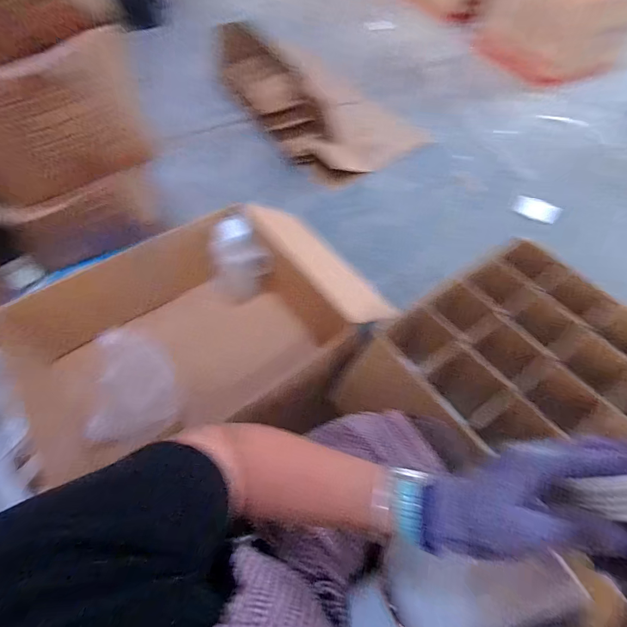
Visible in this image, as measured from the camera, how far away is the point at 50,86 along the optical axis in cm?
79.6

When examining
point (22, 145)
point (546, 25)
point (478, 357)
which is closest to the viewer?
point (478, 357)

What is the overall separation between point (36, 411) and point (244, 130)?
1.279 metres

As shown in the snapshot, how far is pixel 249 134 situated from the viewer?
148.5 cm

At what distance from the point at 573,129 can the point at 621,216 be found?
59.7 cm

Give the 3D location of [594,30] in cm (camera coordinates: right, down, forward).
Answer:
(145.5, -146.9, 178.7)

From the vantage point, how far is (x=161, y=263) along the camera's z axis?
1028 mm

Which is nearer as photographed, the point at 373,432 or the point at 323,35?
the point at 373,432

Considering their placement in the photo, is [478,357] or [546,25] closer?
[478,357]

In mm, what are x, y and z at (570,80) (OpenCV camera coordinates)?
(1460, -1321, 1956)

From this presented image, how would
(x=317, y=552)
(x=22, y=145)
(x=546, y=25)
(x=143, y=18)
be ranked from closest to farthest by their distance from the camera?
1. (x=317, y=552)
2. (x=22, y=145)
3. (x=143, y=18)
4. (x=546, y=25)

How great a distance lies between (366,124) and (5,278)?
56.91 inches

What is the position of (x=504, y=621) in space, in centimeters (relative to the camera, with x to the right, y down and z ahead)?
(18.8, 30.3, 33.9)

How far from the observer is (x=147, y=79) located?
1722 millimetres

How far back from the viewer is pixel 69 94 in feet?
2.766

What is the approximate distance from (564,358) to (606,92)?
6.698ft

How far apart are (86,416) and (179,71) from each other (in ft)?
6.135

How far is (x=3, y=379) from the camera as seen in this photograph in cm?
79.2

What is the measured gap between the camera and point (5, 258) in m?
1.056

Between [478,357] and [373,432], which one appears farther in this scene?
[478,357]

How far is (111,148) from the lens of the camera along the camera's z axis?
1.021 meters

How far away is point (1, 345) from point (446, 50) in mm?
2804

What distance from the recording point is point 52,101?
2.668 feet
